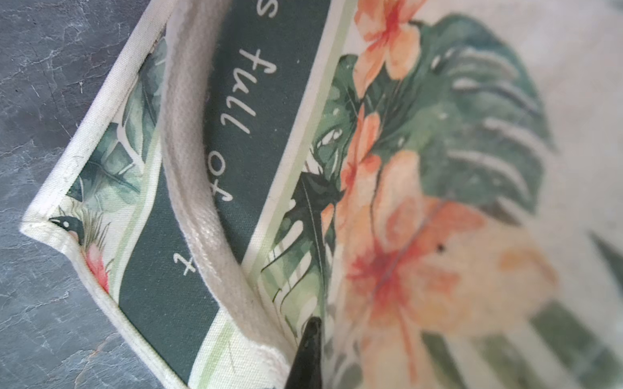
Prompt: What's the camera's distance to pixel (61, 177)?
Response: Roughly 21.7 centimeters from the viewpoint.

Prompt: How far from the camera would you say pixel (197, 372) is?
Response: About 15.1 centimeters from the camera.

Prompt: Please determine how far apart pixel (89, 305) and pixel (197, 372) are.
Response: 20.9 centimeters

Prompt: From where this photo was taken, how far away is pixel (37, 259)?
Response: Its depth is about 26.6 centimeters.

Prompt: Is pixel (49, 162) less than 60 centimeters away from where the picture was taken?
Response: Yes.

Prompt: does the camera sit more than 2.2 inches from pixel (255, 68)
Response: Yes.

